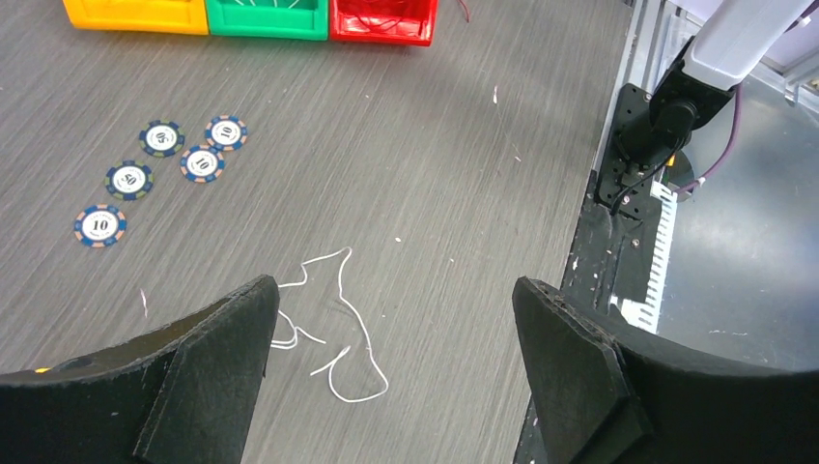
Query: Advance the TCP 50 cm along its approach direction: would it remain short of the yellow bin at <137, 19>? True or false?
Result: false
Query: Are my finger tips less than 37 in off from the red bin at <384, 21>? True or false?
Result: true
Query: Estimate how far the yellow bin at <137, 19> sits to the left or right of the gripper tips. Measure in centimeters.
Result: left 26.2
